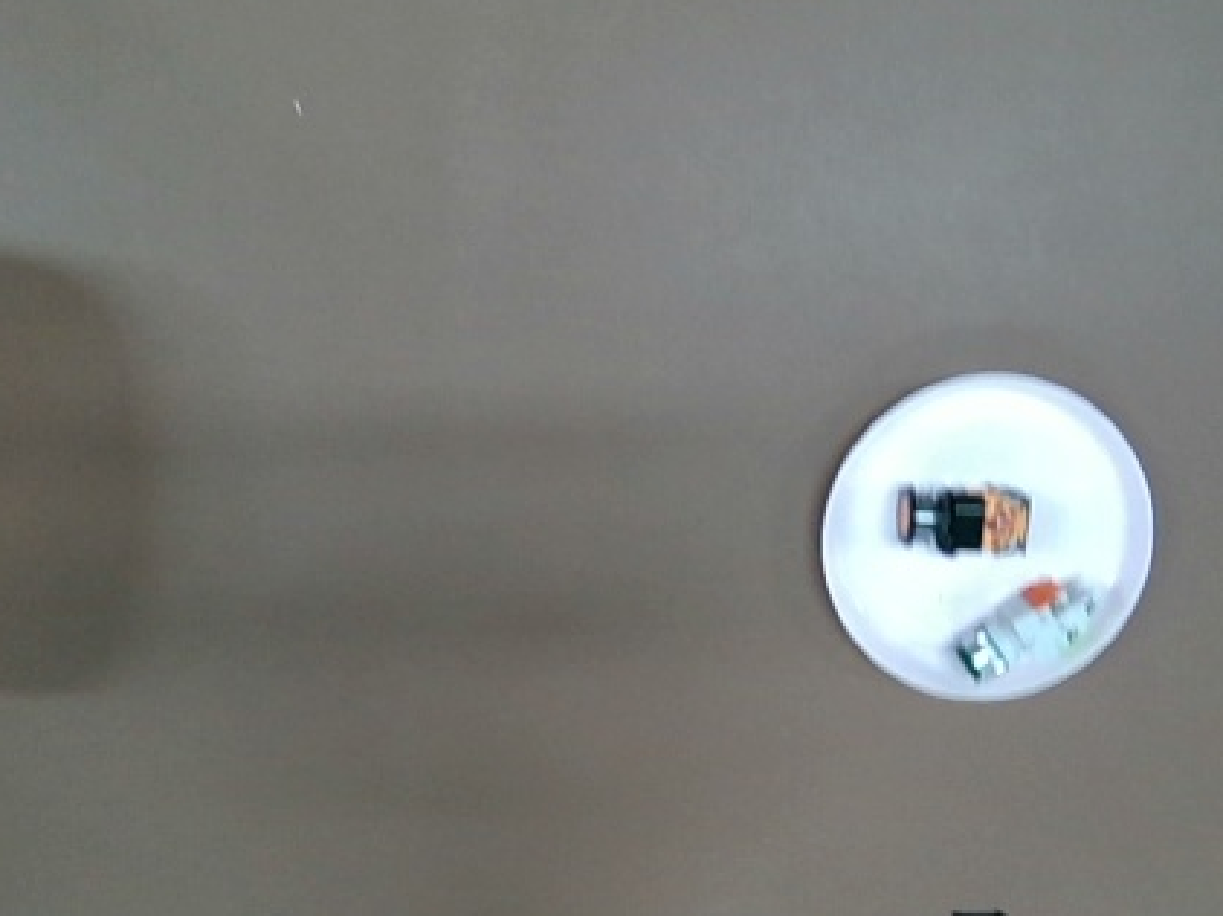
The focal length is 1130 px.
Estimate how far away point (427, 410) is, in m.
0.63
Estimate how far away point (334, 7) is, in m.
0.59
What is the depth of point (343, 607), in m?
0.66
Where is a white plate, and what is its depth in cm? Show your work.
Location: (1012, 430)
Endpoints: (824, 537), (1151, 537)
Size in pixels = 1151 - 824 = 327 px
Real size ~ 18.3 cm
Depth = focal length * real size / size in pixels = 1130 * 18.3 / 327 = 63.2 cm
